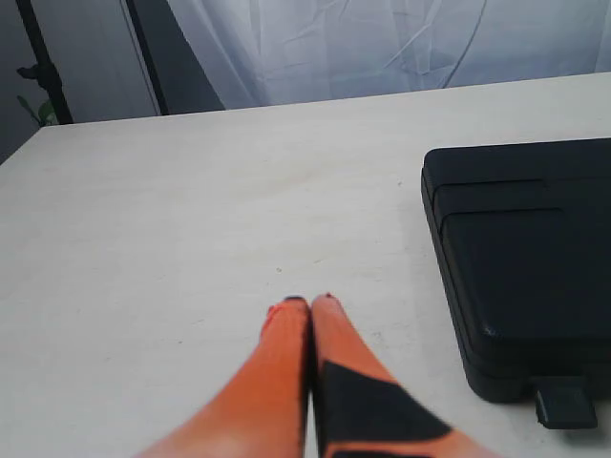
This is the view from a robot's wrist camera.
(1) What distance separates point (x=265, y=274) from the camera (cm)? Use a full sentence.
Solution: Seen from the camera, point (x=265, y=274) lies at a depth of 40.4 centimetres.
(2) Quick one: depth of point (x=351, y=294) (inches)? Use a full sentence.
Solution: The z-distance from the camera to point (x=351, y=294) is 14.7 inches.
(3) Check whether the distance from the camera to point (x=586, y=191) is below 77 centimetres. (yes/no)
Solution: Yes.
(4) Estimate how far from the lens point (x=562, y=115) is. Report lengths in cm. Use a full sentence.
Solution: Point (x=562, y=115) is at a depth of 59.6 centimetres.
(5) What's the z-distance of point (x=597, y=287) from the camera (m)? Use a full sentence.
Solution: Point (x=597, y=287) has a depth from the camera of 0.281 metres.
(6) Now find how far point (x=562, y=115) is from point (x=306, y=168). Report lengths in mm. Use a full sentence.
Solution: The 3D distance between point (x=306, y=168) and point (x=562, y=115) comes to 331 millimetres.
